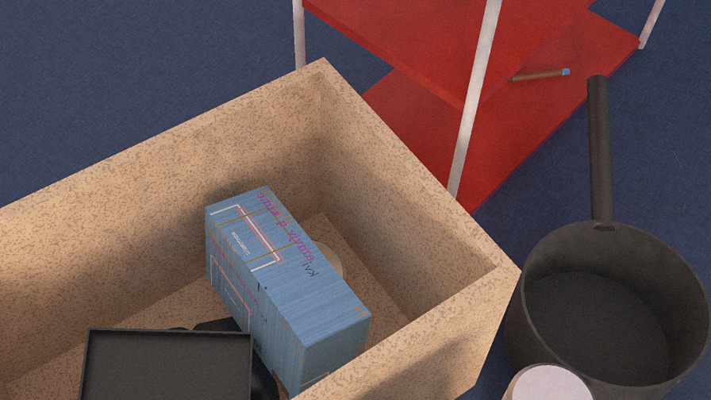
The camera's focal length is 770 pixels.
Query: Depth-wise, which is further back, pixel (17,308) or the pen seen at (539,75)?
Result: The pen seen at (539,75).
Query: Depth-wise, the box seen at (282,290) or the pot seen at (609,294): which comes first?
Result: The box.
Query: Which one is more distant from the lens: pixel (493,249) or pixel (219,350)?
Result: Pixel (219,350).
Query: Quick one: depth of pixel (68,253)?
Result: Roughly 642 mm.
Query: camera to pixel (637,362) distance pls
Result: Roughly 754 mm.
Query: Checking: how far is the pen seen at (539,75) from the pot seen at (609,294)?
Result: Roughly 298 mm.
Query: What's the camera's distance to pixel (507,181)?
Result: Roughly 881 mm.
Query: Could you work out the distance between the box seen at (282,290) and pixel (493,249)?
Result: Roughly 173 mm.
